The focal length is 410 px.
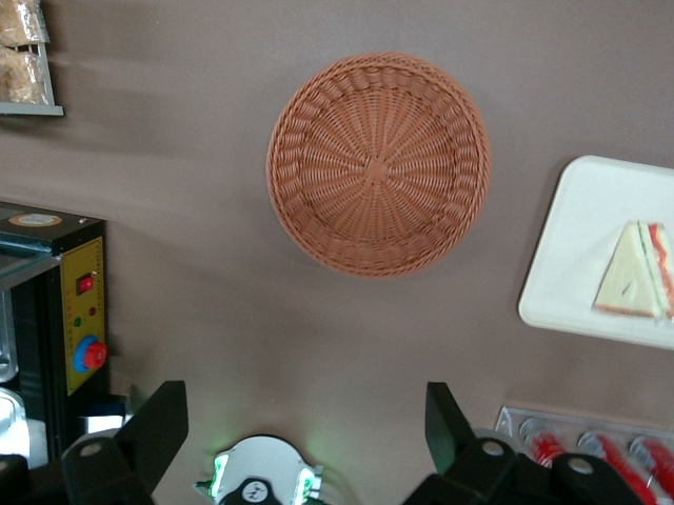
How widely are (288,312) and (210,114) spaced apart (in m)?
0.325

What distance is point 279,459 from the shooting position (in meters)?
0.711

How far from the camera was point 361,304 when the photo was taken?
0.660m

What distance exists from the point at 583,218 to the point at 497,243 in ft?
0.417

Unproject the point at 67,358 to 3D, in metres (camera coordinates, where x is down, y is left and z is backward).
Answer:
(0.146, 0.396, -0.591)

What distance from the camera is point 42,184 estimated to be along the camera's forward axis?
2.040 ft

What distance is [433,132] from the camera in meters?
0.556

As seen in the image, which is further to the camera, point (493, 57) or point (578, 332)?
point (578, 332)

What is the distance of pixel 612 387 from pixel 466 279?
12.85 inches

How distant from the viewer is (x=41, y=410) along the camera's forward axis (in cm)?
60.0

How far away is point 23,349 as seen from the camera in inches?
22.35

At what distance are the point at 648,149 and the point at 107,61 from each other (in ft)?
2.487

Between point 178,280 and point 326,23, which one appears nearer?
point 326,23

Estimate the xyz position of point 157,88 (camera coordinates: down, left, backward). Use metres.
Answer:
(-0.238, 0.256, -0.570)

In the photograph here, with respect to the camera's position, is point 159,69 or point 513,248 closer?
point 159,69

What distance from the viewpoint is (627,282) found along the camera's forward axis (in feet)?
1.889

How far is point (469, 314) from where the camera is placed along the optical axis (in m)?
0.656

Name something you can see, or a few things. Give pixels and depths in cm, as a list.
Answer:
- reddish-brown basket (379, 163): 57.4 cm
- cream tray (590, 242): 60.8 cm
- sandwich (635, 284): 56.2 cm
